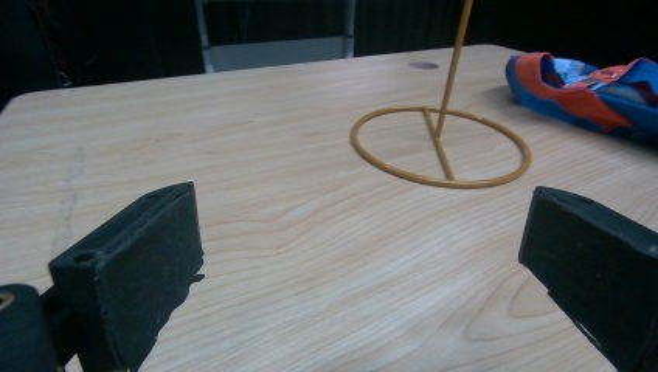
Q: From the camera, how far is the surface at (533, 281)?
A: 7.1 in
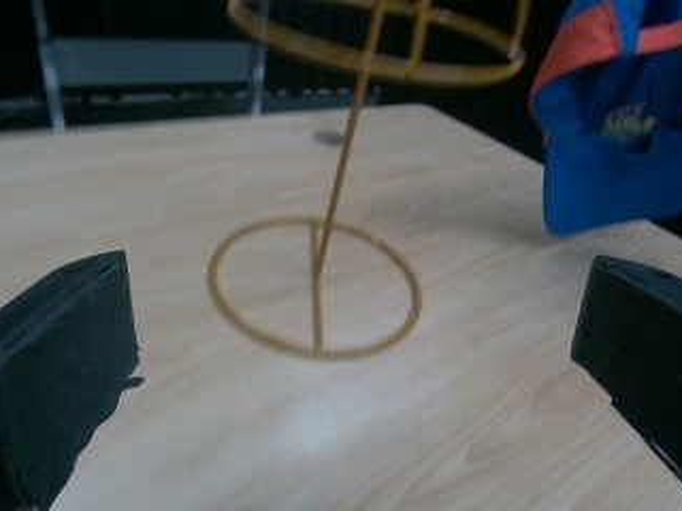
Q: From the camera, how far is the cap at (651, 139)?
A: 14.7 in
